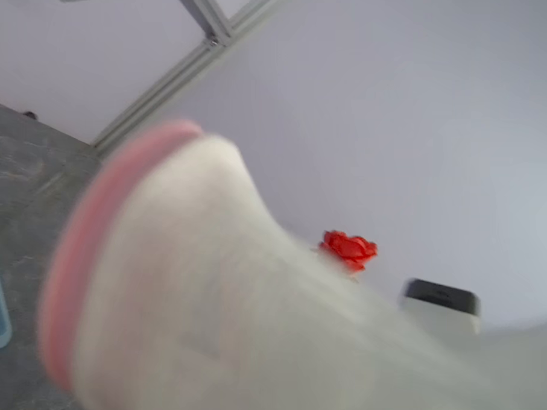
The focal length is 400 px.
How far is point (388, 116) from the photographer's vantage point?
80.5 cm

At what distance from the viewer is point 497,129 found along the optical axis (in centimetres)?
77.3

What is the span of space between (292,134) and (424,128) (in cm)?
21.9

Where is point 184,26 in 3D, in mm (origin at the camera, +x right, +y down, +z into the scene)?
(-178, -327, 795)

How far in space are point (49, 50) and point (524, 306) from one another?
0.845 m

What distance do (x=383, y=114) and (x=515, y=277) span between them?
0.315 m

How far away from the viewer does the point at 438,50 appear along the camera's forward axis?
805 mm

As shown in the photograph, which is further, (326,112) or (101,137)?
(101,137)

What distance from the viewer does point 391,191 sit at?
787mm

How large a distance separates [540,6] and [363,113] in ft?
0.936

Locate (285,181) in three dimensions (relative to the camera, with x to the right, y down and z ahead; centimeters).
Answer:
(1.4, -4.2, 82.1)

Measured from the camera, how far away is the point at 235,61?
0.871 metres

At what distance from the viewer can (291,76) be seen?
2.777 ft

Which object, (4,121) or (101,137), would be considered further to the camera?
(101,137)

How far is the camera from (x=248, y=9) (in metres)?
0.846

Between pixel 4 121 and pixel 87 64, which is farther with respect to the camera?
pixel 87 64

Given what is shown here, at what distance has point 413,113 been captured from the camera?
2.621ft

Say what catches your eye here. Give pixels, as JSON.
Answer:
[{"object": "bag", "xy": [210, 306]}]
